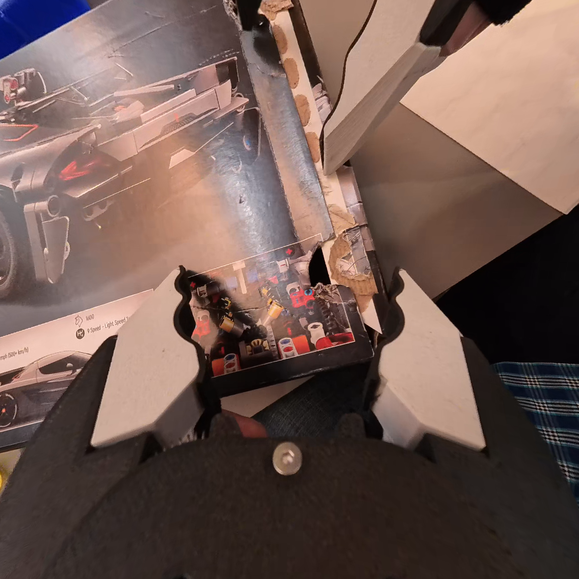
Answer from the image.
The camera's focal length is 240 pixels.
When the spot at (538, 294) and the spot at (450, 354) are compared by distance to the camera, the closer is the spot at (450, 354).
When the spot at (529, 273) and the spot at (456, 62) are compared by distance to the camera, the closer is the spot at (456, 62).
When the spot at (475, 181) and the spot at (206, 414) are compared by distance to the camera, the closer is the spot at (206, 414).
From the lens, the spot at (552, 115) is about one hundred seventy millimetres away.
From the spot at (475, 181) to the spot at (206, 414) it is two hundred twenty-five millimetres.
